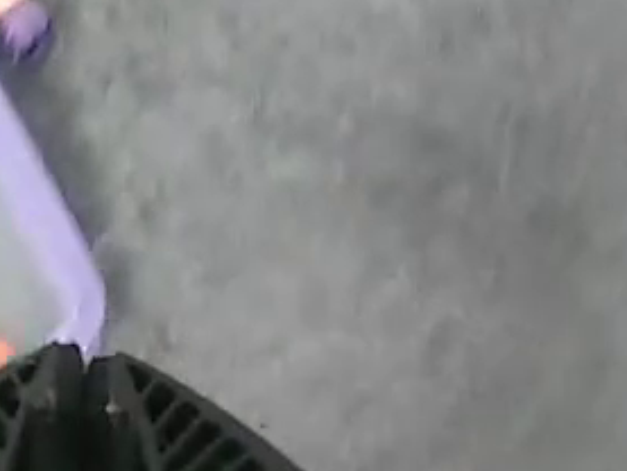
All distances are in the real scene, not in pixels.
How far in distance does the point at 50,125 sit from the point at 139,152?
2.9 cm

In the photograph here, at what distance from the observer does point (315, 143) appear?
1.079 ft

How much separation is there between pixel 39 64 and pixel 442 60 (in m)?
0.129

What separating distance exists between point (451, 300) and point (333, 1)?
10.2cm

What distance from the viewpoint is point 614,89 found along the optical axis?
0.351 metres

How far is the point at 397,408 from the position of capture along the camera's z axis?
32.4 centimetres

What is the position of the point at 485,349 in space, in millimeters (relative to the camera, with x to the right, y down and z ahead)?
(52, 35, 333)

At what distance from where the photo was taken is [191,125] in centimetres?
32.2

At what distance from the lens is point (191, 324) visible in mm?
314

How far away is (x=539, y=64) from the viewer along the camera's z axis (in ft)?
1.139

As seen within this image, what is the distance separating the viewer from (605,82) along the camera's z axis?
351 mm

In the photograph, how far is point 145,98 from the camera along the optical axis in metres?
0.320

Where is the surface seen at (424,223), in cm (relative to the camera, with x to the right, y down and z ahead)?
(3.4, -0.4, 33.3)

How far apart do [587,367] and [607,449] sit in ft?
0.082

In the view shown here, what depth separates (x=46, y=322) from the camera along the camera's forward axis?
30.6 centimetres

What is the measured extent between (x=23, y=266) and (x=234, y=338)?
0.068m

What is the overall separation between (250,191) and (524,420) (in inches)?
4.27

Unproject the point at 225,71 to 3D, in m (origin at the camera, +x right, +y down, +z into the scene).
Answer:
(-0.028, -0.052, 0.326)
